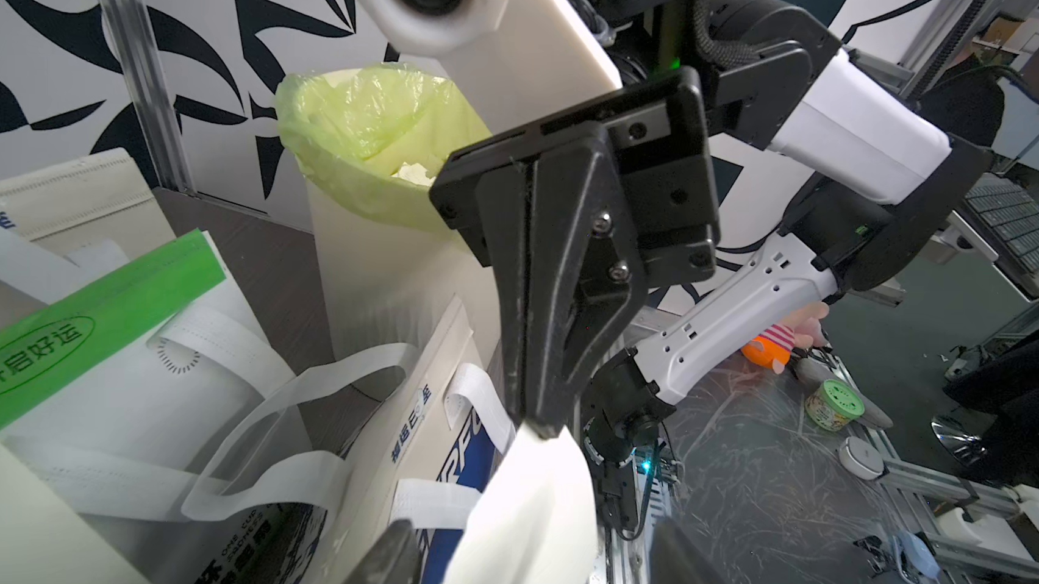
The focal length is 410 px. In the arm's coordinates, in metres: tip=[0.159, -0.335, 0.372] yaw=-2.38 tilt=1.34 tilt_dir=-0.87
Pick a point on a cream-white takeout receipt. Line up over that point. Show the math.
Cream-white takeout receipt: at (518, 548)
Spot straight below the gripper: (524, 545)
Offset right in the image ≈ -0.001 m
Offset up in the image ≈ 0.000 m
Image right, in the arm's axes = (cos(yaw), sin(yaw)) = (cos(-2.38), sin(-2.38)) = (-0.724, -0.690)
Image up, in the arm's axes = (-sin(yaw), cos(yaw)) = (0.690, -0.724)
Move = offset right * image right + offset up * image up = -0.001 * (-0.724, -0.690) + 0.000 * (0.690, -0.724) = (0.001, 0.001) m
Target = tip + move = (0.159, -0.335) + (0.001, 0.001) = (0.160, -0.334) m
Distance to move = sqrt(0.001^2 + 0.001^2) = 0.001 m
Lined up before moving (within 0.02 m)? 0.001 < 0.02, so yes
